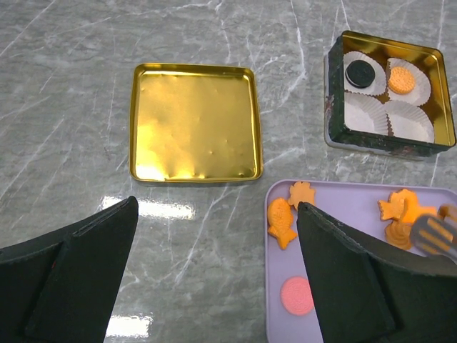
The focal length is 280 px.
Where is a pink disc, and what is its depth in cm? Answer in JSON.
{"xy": [297, 301], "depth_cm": 33.8}
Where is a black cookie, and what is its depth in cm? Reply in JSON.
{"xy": [359, 71], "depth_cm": 44.2}
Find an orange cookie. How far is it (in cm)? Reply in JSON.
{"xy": [402, 81], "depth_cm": 44.9}
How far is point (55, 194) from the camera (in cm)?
34.3
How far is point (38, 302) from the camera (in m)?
0.073
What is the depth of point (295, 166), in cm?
39.9
